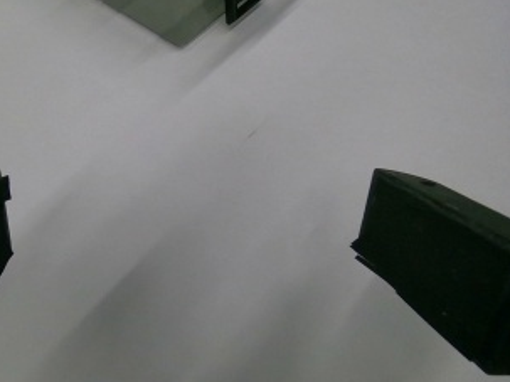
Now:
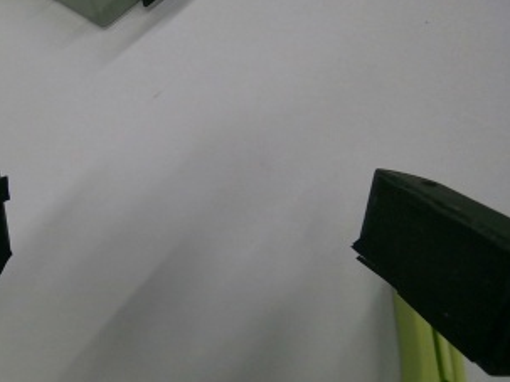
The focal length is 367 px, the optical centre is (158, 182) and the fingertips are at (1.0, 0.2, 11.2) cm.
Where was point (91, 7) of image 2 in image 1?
[162, 22]
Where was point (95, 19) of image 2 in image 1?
[166, 36]
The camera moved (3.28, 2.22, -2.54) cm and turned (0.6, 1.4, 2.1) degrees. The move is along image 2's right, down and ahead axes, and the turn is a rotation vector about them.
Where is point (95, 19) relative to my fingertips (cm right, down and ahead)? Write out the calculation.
In image 1: (166, 36)
Lens distortion: small
With the camera's turn undone = (166, 36) rotated by (-0.6, -1.4, -2.1) degrees = (152, 40)
Shift in x = 152 - 95 = 57 px
Pixels from centre = 152 - 158 = -6 px
Depth = (focal length * move right - pixels from centre * move ahead) / shift = (367 * 3.28 - (-6) * (-2.54)) / 57 = (1203.76 - 15.24) / 57 = 1188.52 / 57 = 20.9 cm
Right of the camera = (x - centre x) * depth / focal length = (95 - 158) * 20.9 / 367 = -3.6 cm
Down from the camera = (y - centre y) * depth / focal length = (19 - 182) * 20.9 / 367 = -9.3 cm
From the fingertips = (right, down, depth) - fingertips = (-3.6, -9.3, 20.9) - (1.0, 0.2, 11.2) = (-4.6, -9.5, 9.7) cm
Between the fingers? no
